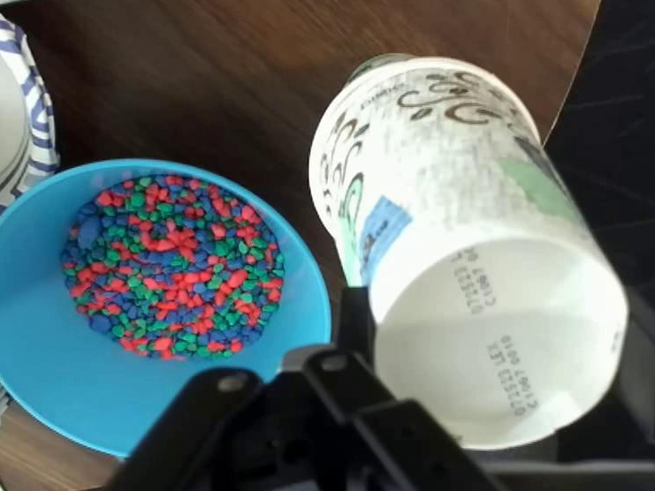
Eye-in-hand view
For the point at (98, 358) versus the point at (429, 9), the deeper object is the point at (98, 358).
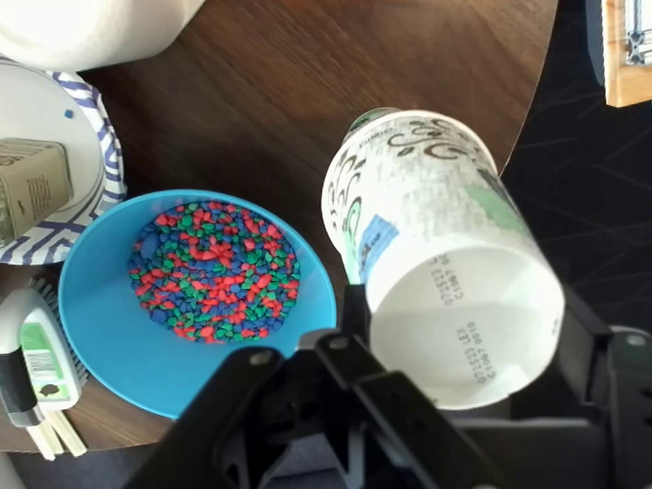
For the point at (45, 392) versus the point at (330, 104), the deeper object is the point at (45, 392).
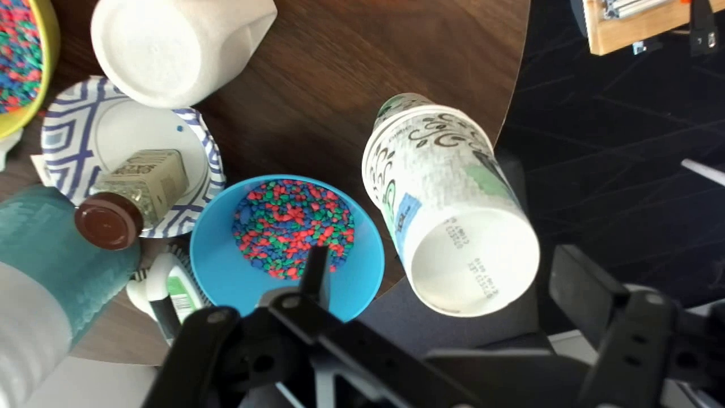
For the point at (391, 247) versus the point at (540, 341), the deeper object is the point at (540, 341).
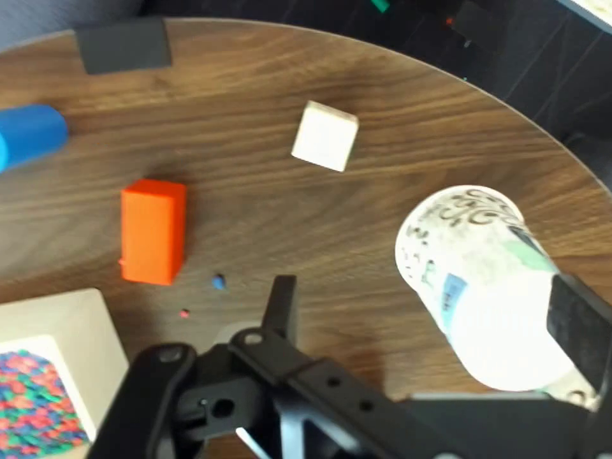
For the point at (95, 231) versus the point at (554, 419), the deeper object is the point at (95, 231).
